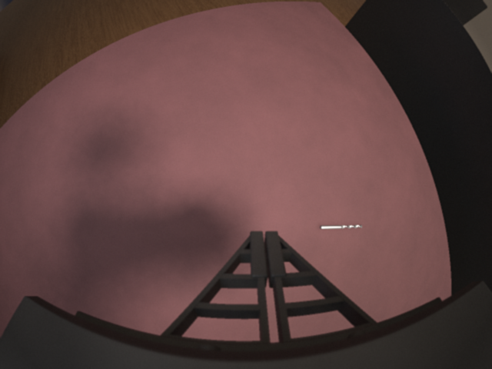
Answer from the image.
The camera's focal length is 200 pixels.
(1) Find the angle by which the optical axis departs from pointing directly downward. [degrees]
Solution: 13
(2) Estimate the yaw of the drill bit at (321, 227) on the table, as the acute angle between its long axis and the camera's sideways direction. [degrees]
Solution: 3
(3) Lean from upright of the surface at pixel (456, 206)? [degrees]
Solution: 0
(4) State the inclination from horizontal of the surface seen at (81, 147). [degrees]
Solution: 0
